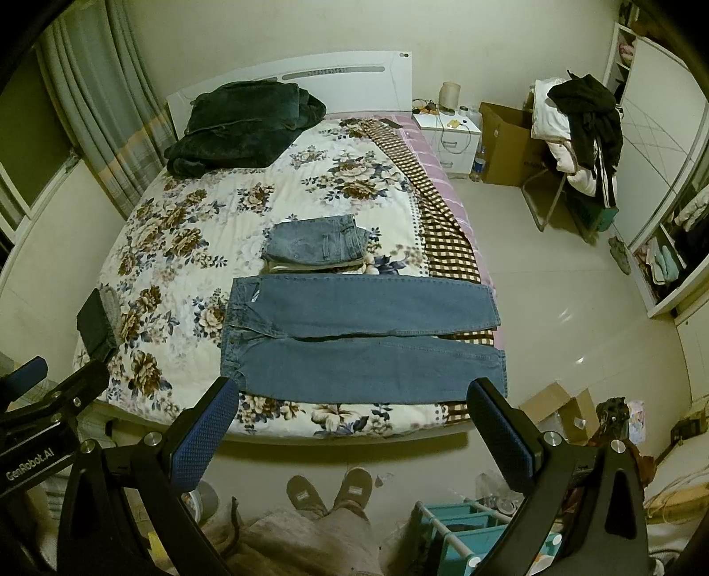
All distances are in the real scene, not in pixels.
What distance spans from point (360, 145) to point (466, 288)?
959 mm

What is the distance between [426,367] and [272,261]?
558 mm

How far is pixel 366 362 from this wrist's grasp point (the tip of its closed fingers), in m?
0.613

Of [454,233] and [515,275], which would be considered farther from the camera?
[515,275]

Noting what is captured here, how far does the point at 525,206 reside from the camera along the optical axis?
177.8 centimetres

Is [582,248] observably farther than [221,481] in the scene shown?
Yes

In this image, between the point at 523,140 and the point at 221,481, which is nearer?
the point at 221,481

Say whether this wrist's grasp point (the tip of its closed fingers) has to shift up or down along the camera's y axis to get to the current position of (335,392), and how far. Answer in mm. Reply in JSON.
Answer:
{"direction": "down", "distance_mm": 211}

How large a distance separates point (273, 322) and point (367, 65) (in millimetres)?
1724

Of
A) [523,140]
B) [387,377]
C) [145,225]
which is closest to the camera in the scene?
[387,377]

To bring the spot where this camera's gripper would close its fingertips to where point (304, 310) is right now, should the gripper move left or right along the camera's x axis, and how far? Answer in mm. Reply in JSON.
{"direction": "left", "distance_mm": 149}

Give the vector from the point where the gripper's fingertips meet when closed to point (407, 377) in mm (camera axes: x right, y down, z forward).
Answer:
(140, 172, 575)

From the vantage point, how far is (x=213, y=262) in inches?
35.81

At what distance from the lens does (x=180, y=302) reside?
2.739 feet

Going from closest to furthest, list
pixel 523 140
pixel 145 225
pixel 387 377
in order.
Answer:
1. pixel 387 377
2. pixel 145 225
3. pixel 523 140

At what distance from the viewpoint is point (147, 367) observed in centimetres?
72.6

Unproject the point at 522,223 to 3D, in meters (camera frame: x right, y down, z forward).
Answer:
(1.244, -0.561, 1.685)

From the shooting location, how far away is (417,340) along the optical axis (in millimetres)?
740

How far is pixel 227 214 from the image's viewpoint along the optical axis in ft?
3.374

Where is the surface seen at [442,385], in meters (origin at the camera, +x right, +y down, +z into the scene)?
(0.237, 0.232, 0.687)

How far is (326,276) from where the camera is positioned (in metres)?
0.842

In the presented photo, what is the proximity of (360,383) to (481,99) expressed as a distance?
7.215 feet

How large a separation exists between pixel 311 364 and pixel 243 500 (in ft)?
2.612

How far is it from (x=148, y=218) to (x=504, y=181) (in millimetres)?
2446

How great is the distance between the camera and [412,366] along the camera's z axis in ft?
2.341

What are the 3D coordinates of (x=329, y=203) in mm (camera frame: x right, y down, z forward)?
(-99, -381, 1026)

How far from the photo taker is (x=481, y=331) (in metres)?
0.733
